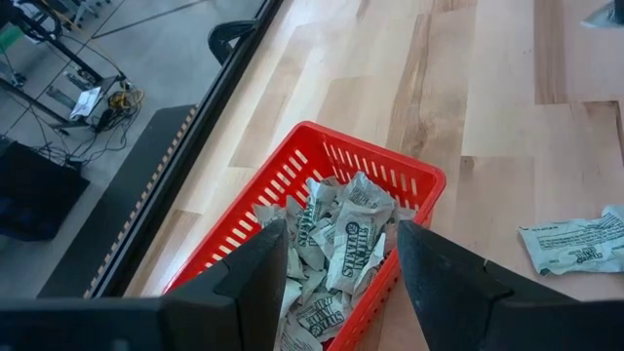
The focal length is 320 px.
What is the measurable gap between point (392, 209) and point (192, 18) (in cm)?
335.9

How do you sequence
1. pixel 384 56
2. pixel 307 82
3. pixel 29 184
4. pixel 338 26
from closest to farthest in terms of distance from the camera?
1. pixel 384 56
2. pixel 307 82
3. pixel 338 26
4. pixel 29 184

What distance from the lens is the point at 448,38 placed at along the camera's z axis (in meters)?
0.29

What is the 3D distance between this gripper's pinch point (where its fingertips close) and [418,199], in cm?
9.0

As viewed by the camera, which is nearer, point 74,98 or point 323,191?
point 323,191

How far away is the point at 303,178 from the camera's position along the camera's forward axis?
237 mm

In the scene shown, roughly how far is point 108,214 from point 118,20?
3.25 meters

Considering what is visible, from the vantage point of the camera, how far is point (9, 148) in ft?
5.95

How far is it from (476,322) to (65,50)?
357.1cm

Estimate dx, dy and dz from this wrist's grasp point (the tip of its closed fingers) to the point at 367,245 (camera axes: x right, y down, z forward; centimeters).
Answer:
(2.0, 2.0, 7.5)

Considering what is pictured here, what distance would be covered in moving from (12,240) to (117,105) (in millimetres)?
1180

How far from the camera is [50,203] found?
1.96 m

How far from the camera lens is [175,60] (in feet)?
8.47

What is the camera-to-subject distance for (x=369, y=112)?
0.28 metres

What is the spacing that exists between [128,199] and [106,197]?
239 mm

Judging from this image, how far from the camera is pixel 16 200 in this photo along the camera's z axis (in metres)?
1.83

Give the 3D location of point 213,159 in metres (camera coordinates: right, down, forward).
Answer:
(-0.110, -0.021, 0.341)

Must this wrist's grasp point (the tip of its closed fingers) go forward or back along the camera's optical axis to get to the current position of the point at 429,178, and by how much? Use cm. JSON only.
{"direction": "forward", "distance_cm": 5.5}

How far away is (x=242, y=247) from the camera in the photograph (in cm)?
8.3

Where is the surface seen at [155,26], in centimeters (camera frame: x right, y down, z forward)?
(-165.5, -157.5, 325.0)

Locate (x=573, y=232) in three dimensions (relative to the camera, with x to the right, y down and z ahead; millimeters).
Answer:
(139, 29, 167)

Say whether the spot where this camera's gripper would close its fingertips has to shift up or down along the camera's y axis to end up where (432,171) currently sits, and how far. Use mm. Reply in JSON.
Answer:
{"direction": "up", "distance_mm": 23}

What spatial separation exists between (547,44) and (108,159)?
2.53 m

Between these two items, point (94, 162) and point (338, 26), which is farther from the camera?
point (94, 162)

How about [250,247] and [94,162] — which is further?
[94,162]

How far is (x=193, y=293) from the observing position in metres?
0.06

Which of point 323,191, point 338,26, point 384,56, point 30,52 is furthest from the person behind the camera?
point 30,52
